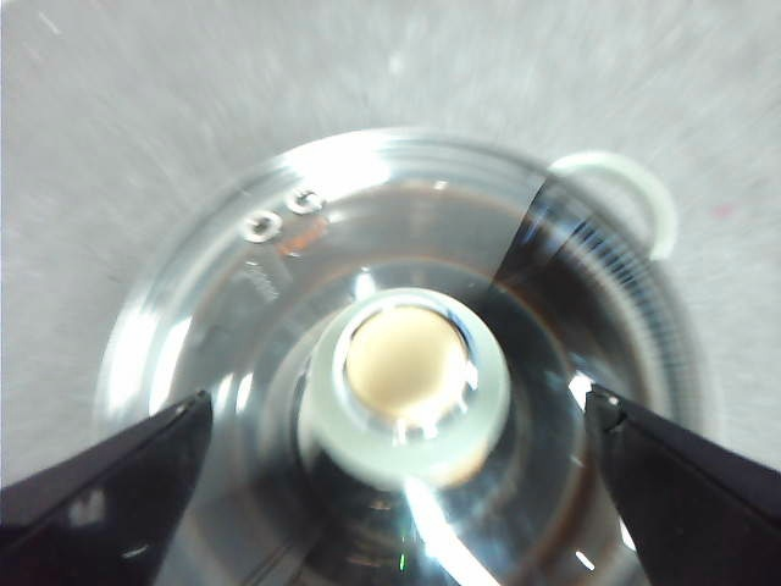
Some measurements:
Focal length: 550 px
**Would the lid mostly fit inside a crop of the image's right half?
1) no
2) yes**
1

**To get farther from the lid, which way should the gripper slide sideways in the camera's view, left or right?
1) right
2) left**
1

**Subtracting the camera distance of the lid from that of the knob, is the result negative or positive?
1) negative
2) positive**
1

